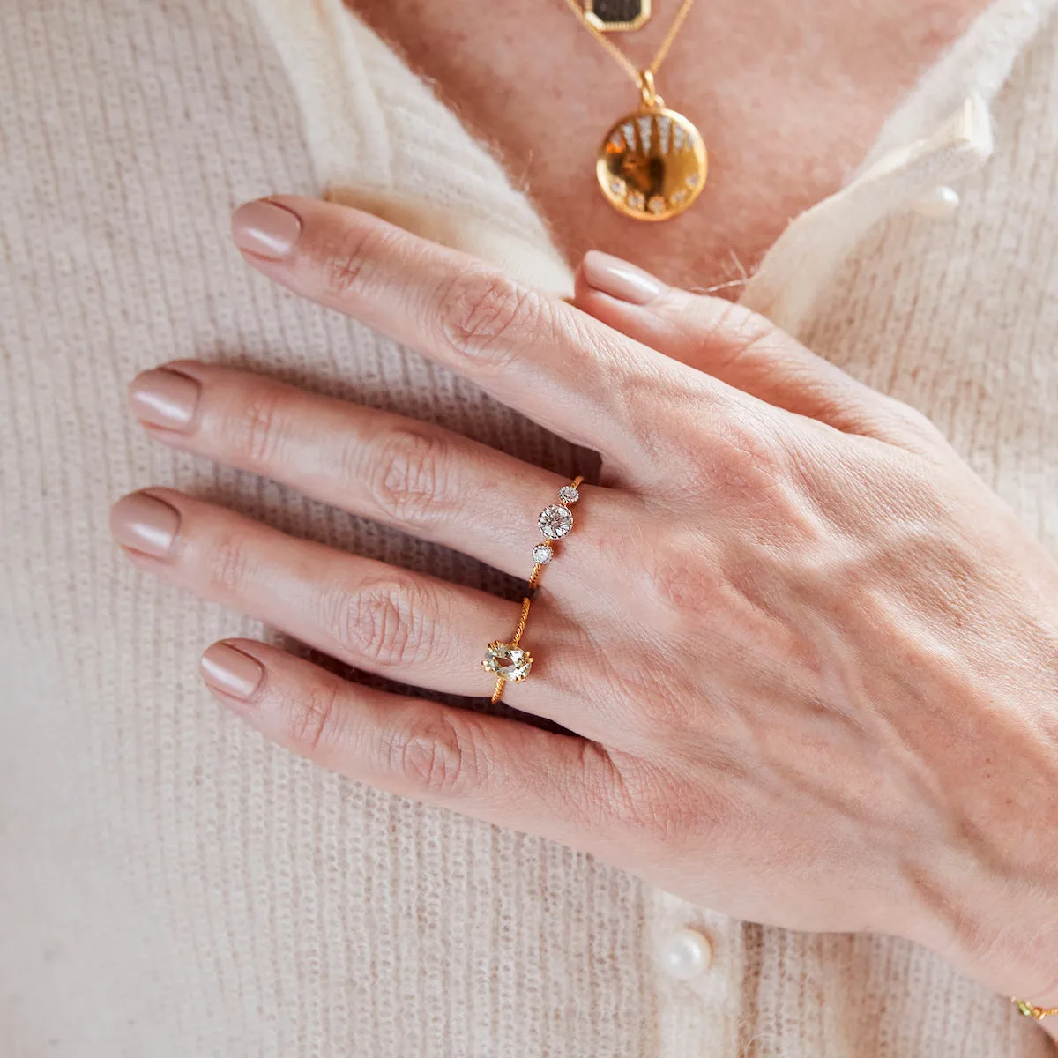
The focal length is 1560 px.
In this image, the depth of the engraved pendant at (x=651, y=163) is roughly twenty-five centimetres.
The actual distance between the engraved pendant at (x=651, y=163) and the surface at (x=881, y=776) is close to ten centimetres.
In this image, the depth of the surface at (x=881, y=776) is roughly twenty-three centimetres.
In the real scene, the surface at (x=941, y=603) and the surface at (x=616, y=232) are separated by eight centimetres, point to point.
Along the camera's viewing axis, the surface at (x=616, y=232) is twenty-five centimetres out.
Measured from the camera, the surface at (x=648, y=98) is twenty-five centimetres away.
